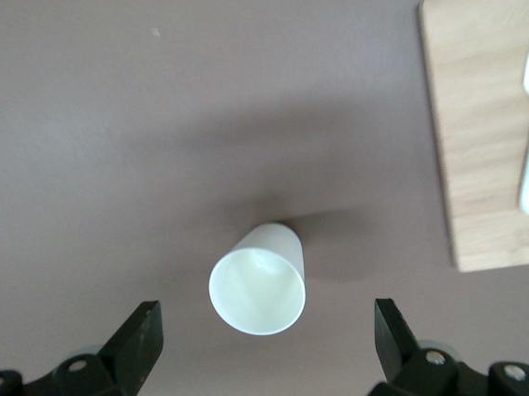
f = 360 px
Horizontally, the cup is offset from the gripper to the left.
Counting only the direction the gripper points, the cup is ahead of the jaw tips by 161 millimetres.
